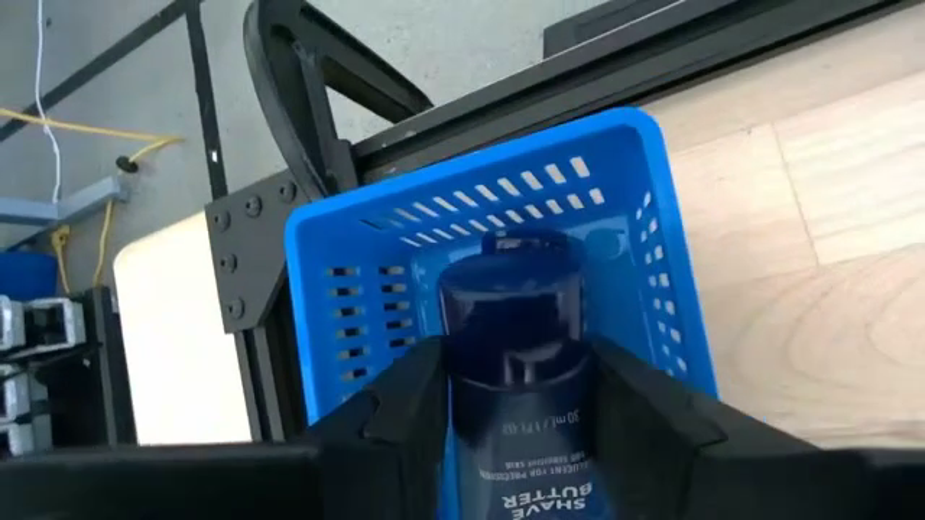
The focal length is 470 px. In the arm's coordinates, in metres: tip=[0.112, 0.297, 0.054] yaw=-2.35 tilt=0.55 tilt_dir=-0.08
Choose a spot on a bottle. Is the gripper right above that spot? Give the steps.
Bottle: pixel (515, 348)
Where the gripper would land: (509, 347)
Offset right in the picture ≈ 0.008 m
Offset up in the picture ≈ 0.002 m
Picture right, in the arm's axes = (cos(yaw), sin(yaw)) = (cos(-2.35), sin(-2.35)) = (-0.703, -0.711)
Picture up, in the arm's axes = (-sin(yaw), cos(yaw)) = (0.711, -0.703)
Move = offset right × picture right + offset up × picture up = 0.008 × (-0.703, -0.711) + 0.002 × (0.711, -0.703) = (-0.004, -0.007) m
Target = tip + move = (0.112, 0.297) + (-0.004, -0.007) = (0.108, 0.290) m
Length of the move = √((-0.004)² + (-0.007)²) = 0.008 m
Lined up (within 0.02 m)? 0.008 < 0.02, so yes
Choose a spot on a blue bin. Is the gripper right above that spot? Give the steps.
Blue bin: pixel (575, 179)
Where the gripper would land: (509, 347)
Offset right in the picture ≈ 0.012 m
Offset up in the picture ≈ 0.047 m
Picture right, in the arm's axes = (cos(yaw), sin(yaw)) = (cos(-2.35), sin(-2.35)) = (-0.703, -0.711)
Picture up, in the arm's axes = (-sin(yaw), cos(yaw)) = (0.711, -0.703)
Move = offset right × picture right + offset up × picture up = 0.012 × (-0.703, -0.711) + 0.047 × (0.711, -0.703) = (0.025, -0.042) m
Target = tip + move = (0.112, 0.297) + (0.025, -0.042) = (0.137, 0.255) m
Length of the move = √(0.025² + (-0.042)²) = 0.049 m
Lined up (within 0.02 m)? 0.049 ≥ 0.02, so no
